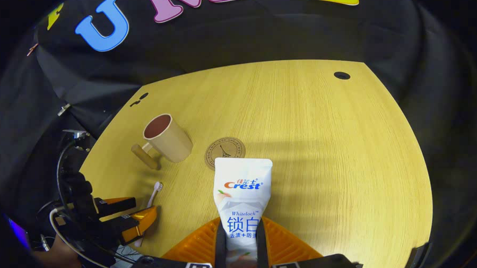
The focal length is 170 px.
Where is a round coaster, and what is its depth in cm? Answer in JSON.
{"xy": [228, 147], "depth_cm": 36.3}
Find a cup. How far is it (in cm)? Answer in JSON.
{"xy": [164, 135], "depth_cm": 31.1}
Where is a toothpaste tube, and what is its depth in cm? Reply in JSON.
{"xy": [242, 187], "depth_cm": 13.5}
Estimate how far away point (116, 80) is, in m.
0.70
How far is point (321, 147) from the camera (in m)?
0.30
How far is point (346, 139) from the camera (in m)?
0.29
